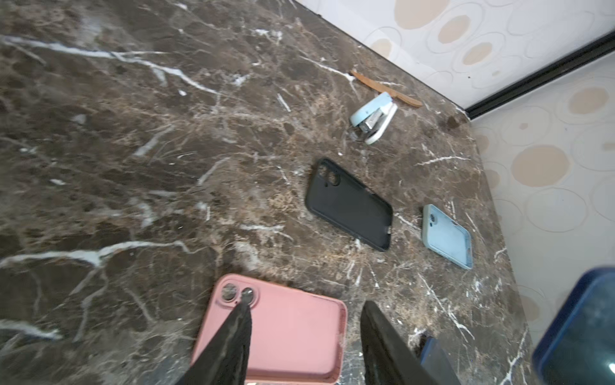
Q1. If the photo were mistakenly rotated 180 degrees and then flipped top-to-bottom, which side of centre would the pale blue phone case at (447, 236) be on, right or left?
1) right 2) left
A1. 2)

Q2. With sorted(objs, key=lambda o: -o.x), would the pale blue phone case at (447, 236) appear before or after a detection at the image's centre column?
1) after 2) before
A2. 2)

